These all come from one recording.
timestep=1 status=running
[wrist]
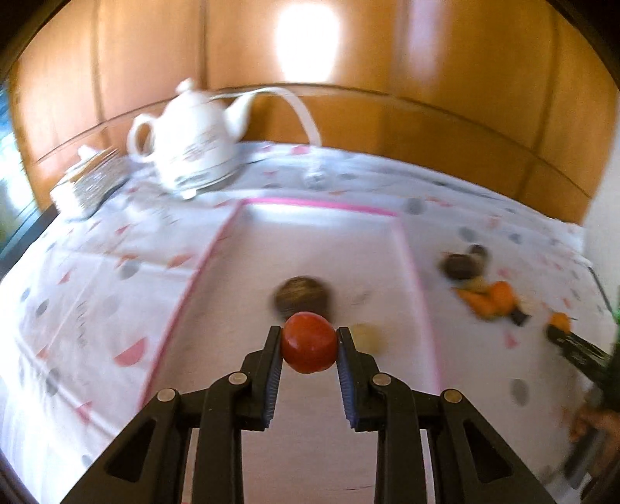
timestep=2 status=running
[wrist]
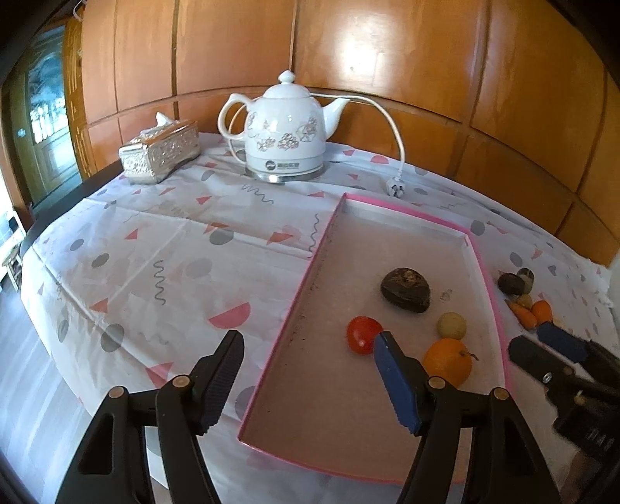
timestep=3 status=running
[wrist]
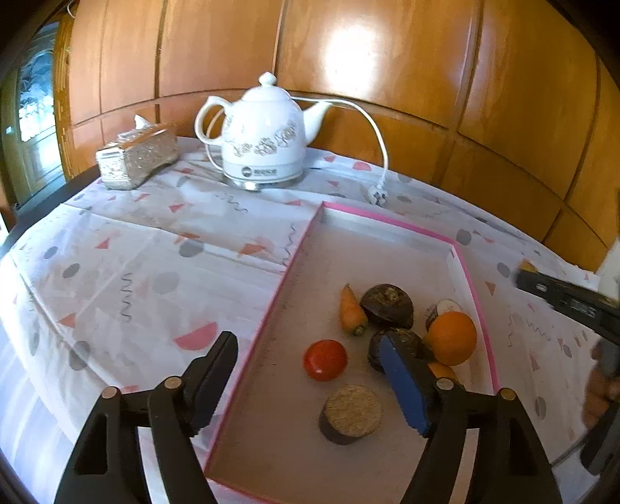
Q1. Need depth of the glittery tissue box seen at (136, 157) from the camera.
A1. The range from the camera to the glittery tissue box seen at (136, 157) is 0.328 m.

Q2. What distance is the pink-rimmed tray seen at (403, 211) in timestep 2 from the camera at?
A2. Along the camera's viewing axis, the pink-rimmed tray seen at (403, 211) in timestep 2 is 0.291 m out.

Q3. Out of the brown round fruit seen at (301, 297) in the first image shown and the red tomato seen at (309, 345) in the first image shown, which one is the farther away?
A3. Of the brown round fruit seen at (301, 297) in the first image shown and the red tomato seen at (309, 345) in the first image shown, the more distant from the viewpoint is the brown round fruit.

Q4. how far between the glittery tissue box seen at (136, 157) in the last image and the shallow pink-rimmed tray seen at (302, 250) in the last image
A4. The glittery tissue box seen at (136, 157) in the last image and the shallow pink-rimmed tray seen at (302, 250) in the last image are 0.388 m apart.

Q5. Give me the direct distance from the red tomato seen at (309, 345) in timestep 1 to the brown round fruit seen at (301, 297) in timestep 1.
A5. The Euclidean distance from the red tomato seen at (309, 345) in timestep 1 to the brown round fruit seen at (301, 297) in timestep 1 measures 0.071 m.

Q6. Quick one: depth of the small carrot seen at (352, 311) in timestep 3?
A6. The depth of the small carrot seen at (352, 311) in timestep 3 is 0.179 m.

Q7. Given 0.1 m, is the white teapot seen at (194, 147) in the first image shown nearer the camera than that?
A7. No.

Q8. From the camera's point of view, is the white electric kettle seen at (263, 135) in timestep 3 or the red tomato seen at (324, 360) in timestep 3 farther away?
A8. When the red tomato seen at (324, 360) in timestep 3 and the white electric kettle seen at (263, 135) in timestep 3 are compared by camera distance, the farther is the white electric kettle.

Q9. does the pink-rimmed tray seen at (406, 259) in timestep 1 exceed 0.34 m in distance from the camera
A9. No.

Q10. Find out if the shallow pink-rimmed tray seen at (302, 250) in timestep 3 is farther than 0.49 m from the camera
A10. No.

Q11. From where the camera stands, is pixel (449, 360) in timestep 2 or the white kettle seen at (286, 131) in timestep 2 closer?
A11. Between pixel (449, 360) in timestep 2 and the white kettle seen at (286, 131) in timestep 2, the one closer to the camera is pixel (449, 360) in timestep 2.

